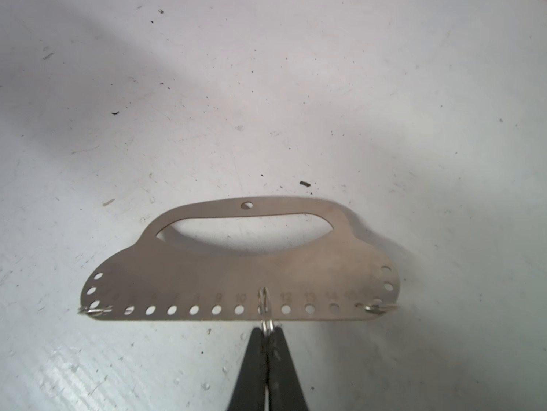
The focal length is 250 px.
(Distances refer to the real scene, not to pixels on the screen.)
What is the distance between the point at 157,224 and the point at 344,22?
24.9cm

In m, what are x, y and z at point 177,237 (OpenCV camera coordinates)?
(-0.064, 0.020, 0.163)

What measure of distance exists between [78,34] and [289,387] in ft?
1.038

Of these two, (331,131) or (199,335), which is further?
(331,131)

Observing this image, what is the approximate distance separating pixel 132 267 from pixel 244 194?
0.081 metres

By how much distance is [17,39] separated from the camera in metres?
0.221

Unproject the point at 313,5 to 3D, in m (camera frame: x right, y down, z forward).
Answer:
(0.042, -0.195, 0.252)

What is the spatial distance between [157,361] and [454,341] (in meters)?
0.170

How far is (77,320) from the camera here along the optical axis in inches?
5.66

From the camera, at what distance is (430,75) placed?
0.223 metres

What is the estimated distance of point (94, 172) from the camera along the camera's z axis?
17.7cm

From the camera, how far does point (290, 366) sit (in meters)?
0.075

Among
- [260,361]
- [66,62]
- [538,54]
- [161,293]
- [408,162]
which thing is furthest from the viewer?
[538,54]

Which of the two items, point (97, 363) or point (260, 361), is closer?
point (260, 361)

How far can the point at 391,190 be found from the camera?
7.11 inches

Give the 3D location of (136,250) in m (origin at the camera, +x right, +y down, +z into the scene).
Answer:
(-0.086, 0.026, 0.154)

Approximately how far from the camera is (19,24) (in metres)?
0.228

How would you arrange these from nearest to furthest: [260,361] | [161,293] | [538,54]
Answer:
[260,361] < [161,293] < [538,54]

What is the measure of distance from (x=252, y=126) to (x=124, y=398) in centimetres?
17.9

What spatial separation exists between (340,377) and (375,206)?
0.331ft

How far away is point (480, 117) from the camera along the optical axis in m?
0.207

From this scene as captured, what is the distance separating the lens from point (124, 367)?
137mm
